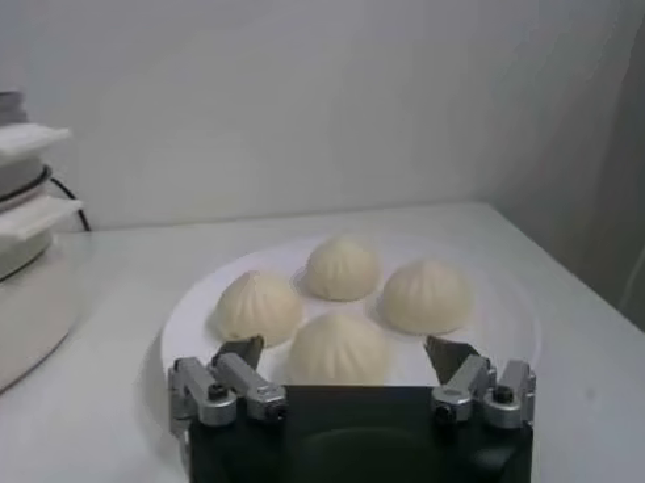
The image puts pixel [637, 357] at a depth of 36.1 cm.
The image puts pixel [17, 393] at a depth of 35.3 cm.
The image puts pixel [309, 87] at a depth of 61.0 cm.
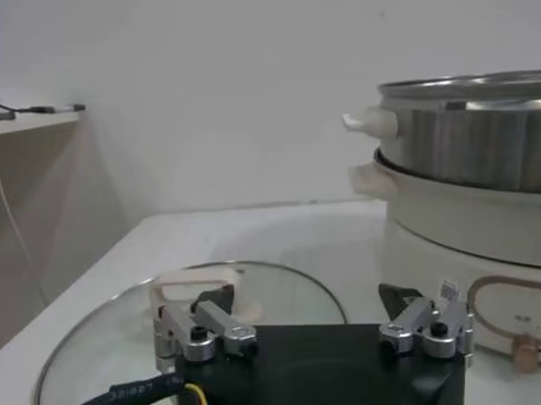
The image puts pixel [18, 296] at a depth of 83.1 cm.
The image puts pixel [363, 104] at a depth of 63.9 cm.
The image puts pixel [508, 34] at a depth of 57.9 cm.
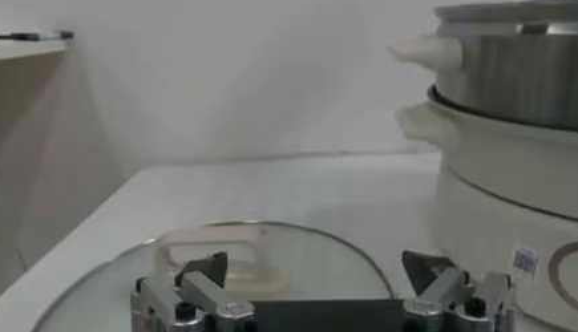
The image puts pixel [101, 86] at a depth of 69.5 cm.
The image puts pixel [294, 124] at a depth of 69.1 cm.
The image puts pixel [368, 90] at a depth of 66.5 cm.
